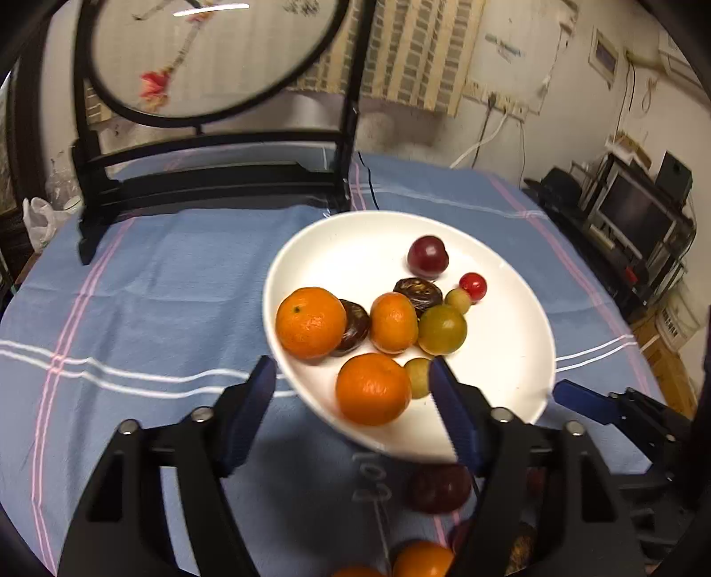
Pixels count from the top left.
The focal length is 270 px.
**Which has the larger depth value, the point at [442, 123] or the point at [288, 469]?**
point at [442, 123]

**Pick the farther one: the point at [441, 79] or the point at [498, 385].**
point at [441, 79]

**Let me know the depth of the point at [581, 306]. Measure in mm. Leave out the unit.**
285

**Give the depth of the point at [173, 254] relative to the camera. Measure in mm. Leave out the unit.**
241

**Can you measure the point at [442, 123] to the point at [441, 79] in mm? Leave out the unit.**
229

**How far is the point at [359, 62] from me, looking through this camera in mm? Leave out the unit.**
209

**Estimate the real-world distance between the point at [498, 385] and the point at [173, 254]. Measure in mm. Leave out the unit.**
334

